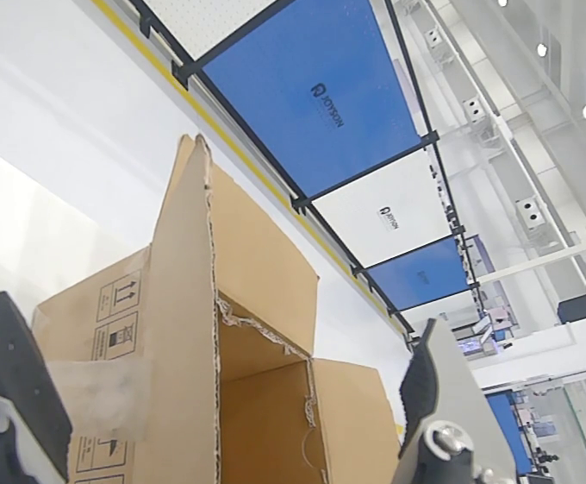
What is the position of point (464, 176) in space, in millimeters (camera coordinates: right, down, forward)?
(2374, -887, 6362)

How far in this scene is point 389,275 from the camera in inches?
179.58

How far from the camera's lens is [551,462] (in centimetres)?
592.9

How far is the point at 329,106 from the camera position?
281.2 centimetres

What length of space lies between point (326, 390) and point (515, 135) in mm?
7149

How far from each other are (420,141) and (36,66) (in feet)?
8.203

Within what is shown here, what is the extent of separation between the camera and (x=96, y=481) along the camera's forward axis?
0.725 feet

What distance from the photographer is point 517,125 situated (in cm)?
675.9

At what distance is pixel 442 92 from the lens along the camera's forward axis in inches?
246.81

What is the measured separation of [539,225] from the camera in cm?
606.8

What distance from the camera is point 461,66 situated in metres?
6.384

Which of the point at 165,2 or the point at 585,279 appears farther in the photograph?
the point at 585,279

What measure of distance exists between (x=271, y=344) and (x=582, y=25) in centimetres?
695.5

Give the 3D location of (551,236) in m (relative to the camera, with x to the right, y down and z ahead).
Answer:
(3.412, -0.043, 6.039)

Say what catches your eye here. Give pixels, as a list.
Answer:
- brown cardboard box [170, 363]

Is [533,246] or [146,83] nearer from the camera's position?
[146,83]

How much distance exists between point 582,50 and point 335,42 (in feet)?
16.567

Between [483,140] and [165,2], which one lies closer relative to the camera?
[165,2]
